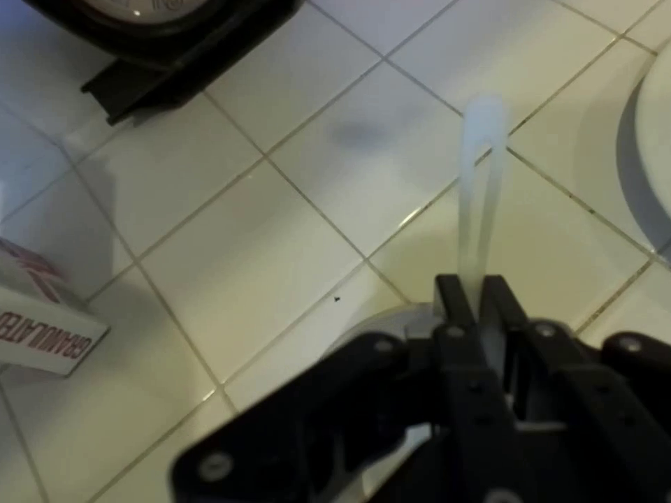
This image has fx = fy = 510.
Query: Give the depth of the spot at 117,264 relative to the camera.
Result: Roughly 36.3 cm.
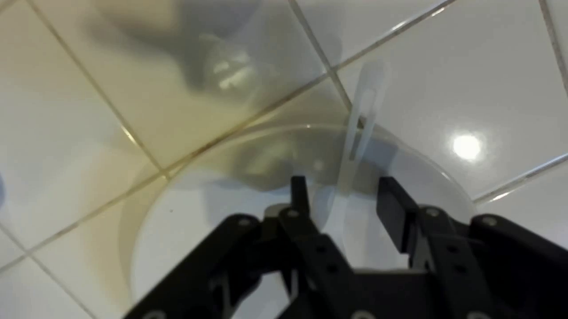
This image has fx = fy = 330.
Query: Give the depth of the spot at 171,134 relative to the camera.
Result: Roughly 18.5 cm.
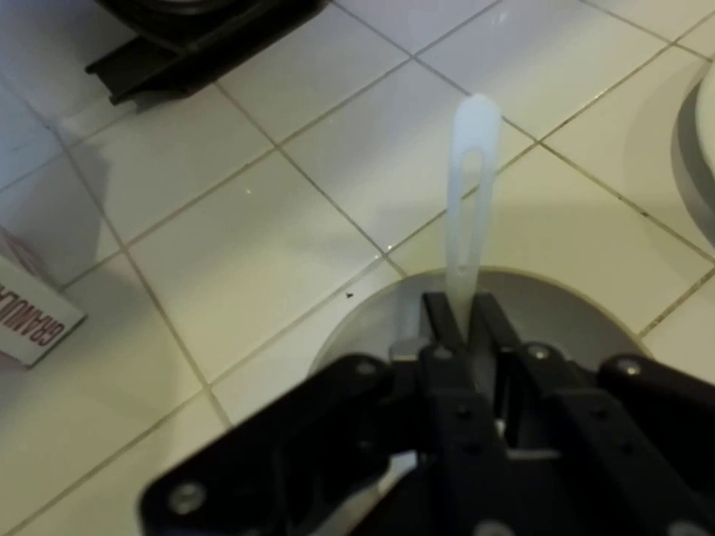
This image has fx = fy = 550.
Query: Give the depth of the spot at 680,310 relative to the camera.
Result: Roughly 24.7 cm.
